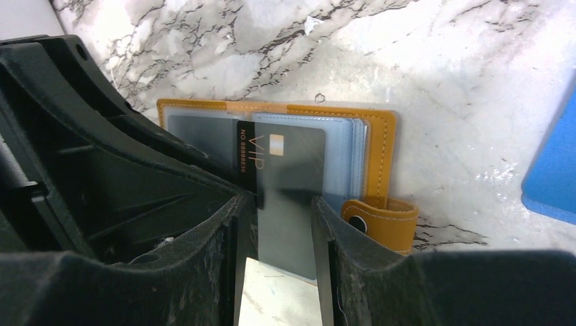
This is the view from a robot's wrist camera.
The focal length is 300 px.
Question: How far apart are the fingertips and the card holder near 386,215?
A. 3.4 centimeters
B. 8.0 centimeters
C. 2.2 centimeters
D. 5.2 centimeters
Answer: D

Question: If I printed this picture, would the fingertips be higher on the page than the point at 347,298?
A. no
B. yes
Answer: B

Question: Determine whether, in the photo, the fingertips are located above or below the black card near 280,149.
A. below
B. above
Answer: A

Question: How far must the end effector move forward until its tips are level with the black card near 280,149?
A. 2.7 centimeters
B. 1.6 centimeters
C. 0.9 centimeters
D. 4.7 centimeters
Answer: A

